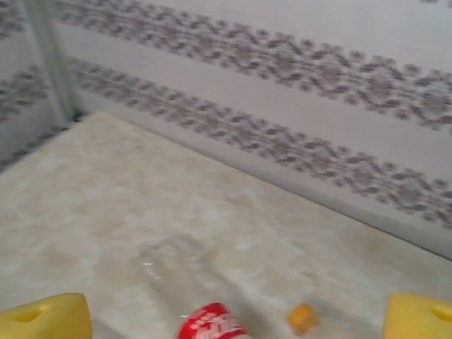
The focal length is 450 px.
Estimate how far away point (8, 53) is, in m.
0.737
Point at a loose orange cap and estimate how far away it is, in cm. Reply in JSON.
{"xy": [300, 318], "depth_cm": 45.2}
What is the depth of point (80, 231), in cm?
61.2
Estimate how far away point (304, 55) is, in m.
0.522
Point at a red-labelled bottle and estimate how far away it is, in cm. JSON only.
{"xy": [211, 336], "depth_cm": 42.1}
